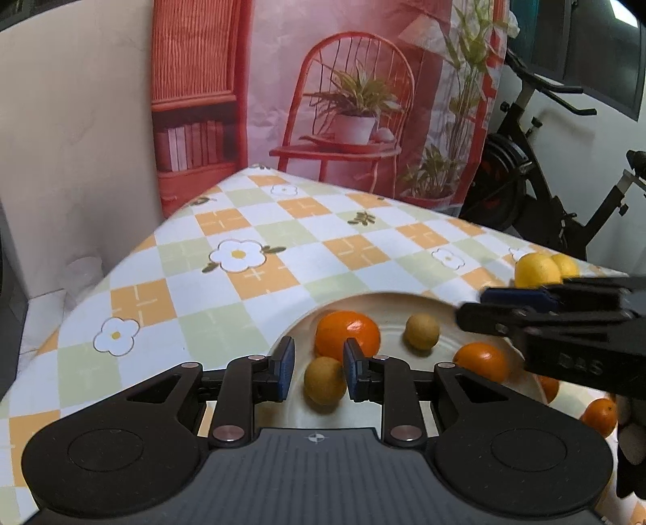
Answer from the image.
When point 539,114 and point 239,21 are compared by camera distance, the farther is point 539,114.
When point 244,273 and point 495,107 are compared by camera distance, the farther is point 495,107.
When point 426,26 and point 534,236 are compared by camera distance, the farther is point 534,236.
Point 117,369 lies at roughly 17.5 centimeters from the camera.
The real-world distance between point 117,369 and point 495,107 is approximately 158.1 centimeters.
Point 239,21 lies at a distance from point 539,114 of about 149.0 centimeters.
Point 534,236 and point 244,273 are 135.8 centimeters apart.
